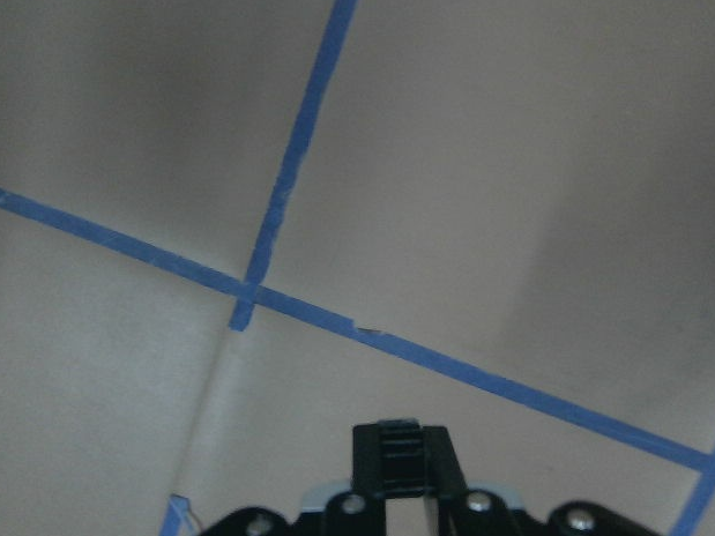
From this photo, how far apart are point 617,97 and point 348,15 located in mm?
120

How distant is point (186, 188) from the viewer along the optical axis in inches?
9.92

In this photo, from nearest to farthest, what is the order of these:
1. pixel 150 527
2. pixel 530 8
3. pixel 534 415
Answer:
pixel 530 8 → pixel 534 415 → pixel 150 527

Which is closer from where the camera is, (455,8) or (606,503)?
(455,8)

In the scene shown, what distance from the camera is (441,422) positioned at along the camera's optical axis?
256 mm

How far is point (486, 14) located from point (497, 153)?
58mm

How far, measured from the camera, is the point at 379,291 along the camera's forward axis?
0.250 meters

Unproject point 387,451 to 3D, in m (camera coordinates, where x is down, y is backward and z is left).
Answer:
(0.048, -0.142, -0.008)

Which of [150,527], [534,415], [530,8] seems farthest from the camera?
[150,527]

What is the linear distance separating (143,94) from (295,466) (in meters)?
0.192

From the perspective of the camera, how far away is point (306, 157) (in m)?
0.244

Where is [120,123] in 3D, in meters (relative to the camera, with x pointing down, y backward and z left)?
(-0.068, -0.250, 0.110)

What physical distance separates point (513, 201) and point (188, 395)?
0.181 metres

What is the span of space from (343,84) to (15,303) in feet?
0.641

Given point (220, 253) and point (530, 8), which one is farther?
point (220, 253)

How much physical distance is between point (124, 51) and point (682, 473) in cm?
32.3

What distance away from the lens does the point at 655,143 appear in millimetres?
228

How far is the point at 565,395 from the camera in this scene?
249mm

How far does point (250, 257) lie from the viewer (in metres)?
0.254

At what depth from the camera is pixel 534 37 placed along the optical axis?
0.227m

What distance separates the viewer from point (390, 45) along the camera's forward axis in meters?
0.233

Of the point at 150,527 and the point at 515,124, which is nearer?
the point at 515,124

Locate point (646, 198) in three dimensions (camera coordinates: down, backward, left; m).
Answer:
(-0.030, -0.232, -0.125)
